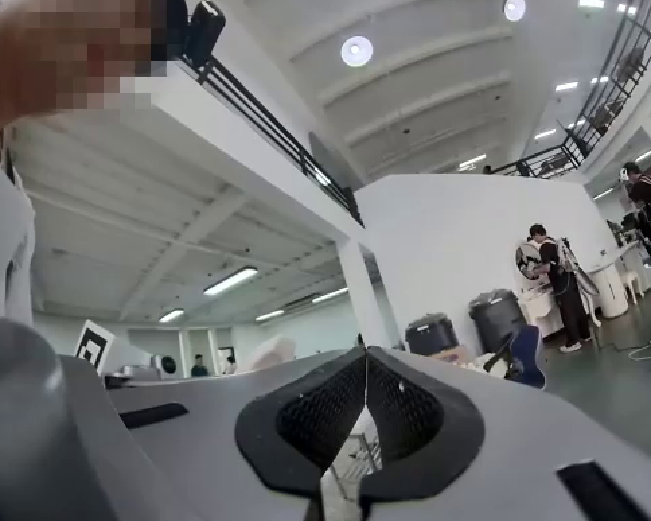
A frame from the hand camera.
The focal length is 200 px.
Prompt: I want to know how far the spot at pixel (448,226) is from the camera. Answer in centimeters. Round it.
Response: about 262 cm

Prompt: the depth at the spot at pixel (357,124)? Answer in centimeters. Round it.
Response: about 465 cm

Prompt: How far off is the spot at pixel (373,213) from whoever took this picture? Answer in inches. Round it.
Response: about 129 in

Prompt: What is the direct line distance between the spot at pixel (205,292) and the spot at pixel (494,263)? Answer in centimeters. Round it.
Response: about 423 cm

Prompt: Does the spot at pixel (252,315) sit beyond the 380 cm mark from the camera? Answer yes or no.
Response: yes

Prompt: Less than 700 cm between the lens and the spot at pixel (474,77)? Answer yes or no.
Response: yes

